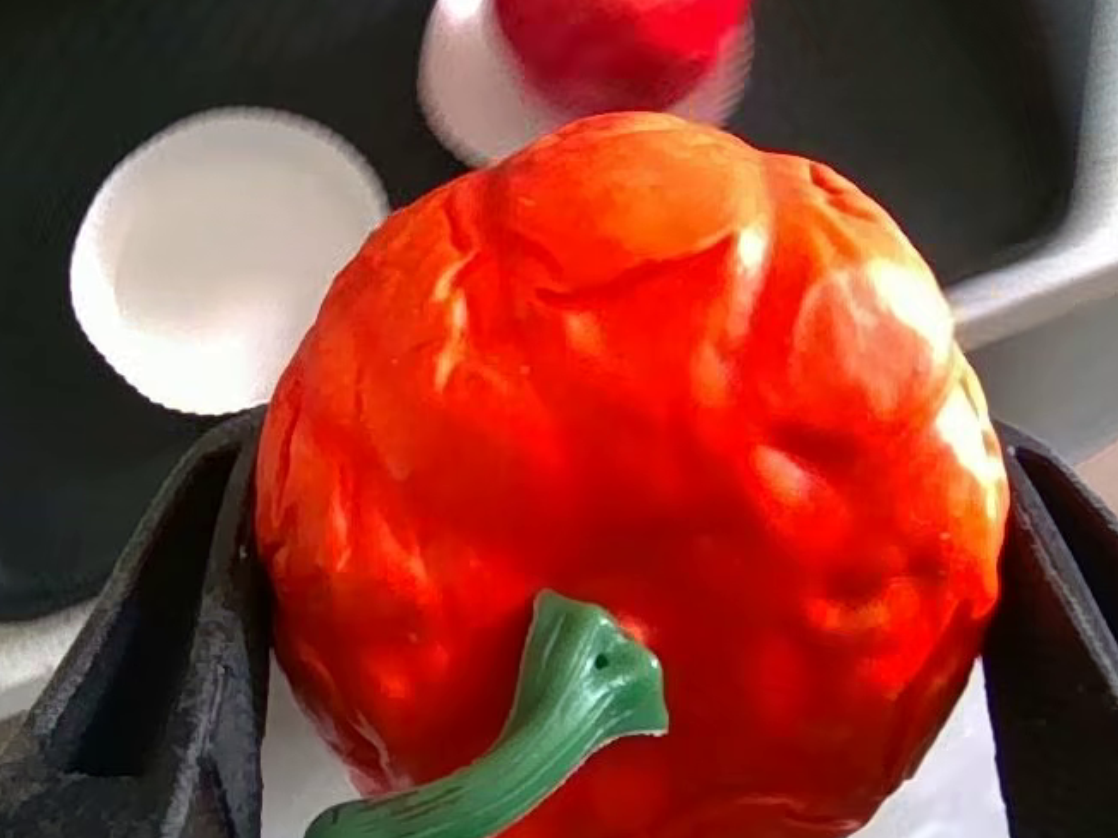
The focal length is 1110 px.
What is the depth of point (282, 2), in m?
0.393
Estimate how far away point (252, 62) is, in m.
0.390
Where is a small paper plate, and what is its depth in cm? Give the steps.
Location: (239, 208)
Edges: (127, 381), (296, 116)
Size in pixels = sqrt((296 - 127)^2 + (381 - 116)^2) = 314 px
Real size ≈ 10.4 cm
Distance from the camera = focal length * real size / size in pixels = 1110 * 10.4 / 314 = 36.8 cm
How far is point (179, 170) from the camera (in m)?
0.373
